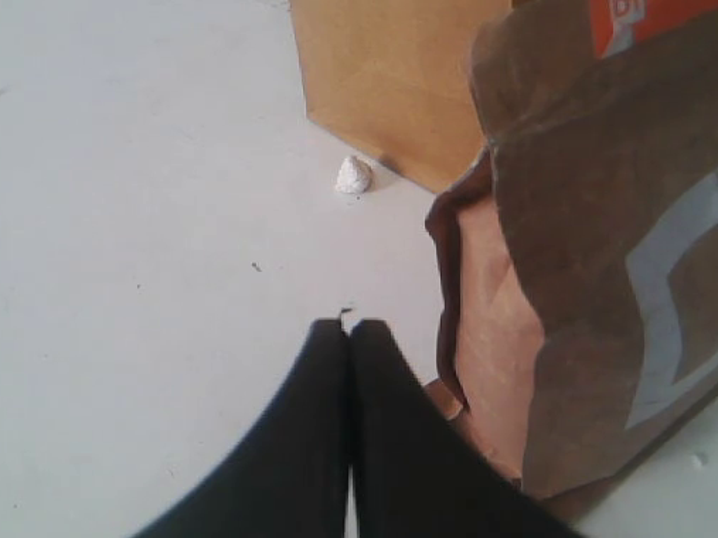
Prompt: If the photo were rotated 360 degrees, which side would the bag at column 616, row 235 end up on, right or left?
Response: right

Prompt: Would a gripper starting at the left edge of the image have more or less risk of hitting the bag at column 616, row 235 than one at the right edge?
Response: less

